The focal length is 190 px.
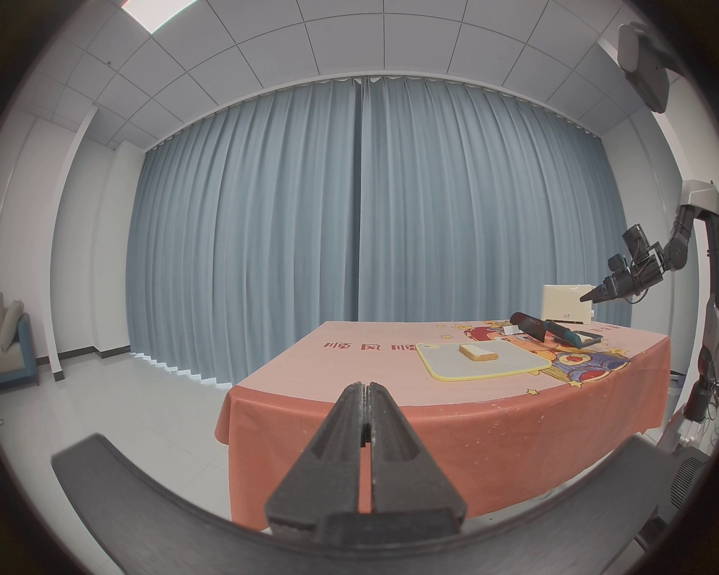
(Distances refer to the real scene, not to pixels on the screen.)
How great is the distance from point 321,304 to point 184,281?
1.380 m

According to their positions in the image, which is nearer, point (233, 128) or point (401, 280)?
point (401, 280)

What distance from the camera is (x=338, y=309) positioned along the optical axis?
4.171 ft

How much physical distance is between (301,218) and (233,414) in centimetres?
131.8

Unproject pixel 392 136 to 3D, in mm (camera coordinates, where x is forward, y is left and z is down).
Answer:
(1251, -251, -1145)

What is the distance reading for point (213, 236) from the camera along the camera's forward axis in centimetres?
138.0

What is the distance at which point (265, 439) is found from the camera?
0.667 ft

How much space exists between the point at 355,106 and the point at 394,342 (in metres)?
1.830

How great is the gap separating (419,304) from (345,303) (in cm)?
48.3

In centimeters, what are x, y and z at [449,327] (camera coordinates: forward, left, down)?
(66.2, -32.6, 15.2)

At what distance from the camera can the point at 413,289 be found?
50.00 inches

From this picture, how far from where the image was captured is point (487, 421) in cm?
18.1

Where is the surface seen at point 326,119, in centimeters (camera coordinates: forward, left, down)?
(128.1, 27.0, -136.1)

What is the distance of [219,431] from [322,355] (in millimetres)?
251

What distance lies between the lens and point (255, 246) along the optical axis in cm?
137.9

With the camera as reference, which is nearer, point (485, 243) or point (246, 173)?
point (485, 243)

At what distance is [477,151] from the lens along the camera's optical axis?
1202mm

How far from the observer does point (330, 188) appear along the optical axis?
4.238 feet

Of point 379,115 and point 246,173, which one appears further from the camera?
point 246,173

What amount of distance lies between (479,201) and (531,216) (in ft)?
1.540

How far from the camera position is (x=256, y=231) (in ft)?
4.520
